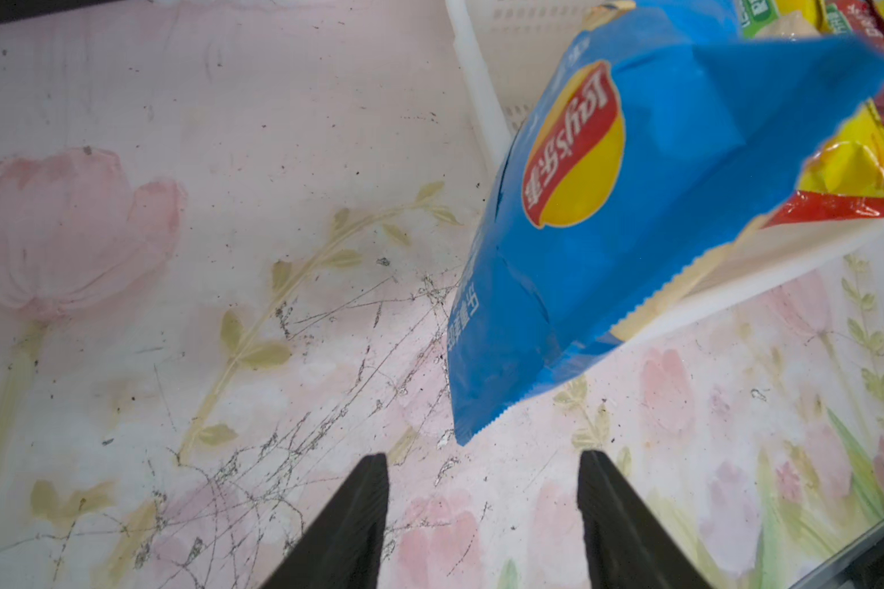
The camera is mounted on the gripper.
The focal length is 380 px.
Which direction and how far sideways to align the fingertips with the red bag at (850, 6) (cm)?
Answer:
Something like 26.1cm to the right.
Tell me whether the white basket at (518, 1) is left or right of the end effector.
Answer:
Should be right.
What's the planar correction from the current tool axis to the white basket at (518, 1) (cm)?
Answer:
Move 2.7cm to the right and 11.9cm up.
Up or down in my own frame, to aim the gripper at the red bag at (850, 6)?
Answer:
The gripper should go up.
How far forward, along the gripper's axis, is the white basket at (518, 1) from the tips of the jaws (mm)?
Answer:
Something like 286mm.
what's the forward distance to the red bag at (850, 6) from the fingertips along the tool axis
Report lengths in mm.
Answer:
Something like 255mm.
